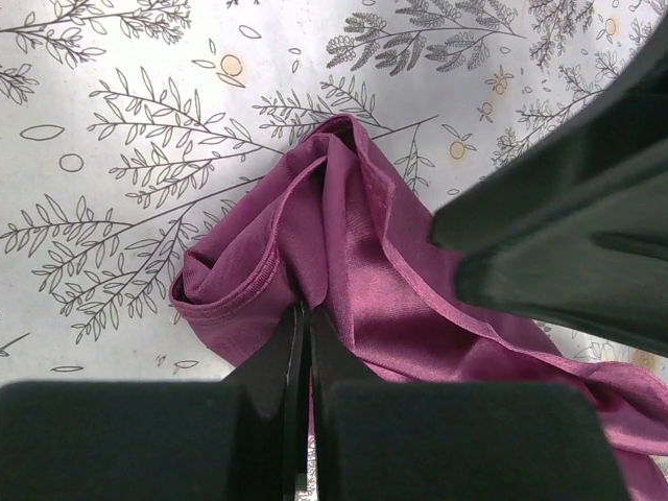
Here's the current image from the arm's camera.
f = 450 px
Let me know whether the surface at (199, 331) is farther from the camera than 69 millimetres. Yep
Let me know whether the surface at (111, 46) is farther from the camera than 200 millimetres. Nope
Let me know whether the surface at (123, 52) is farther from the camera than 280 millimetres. Nope
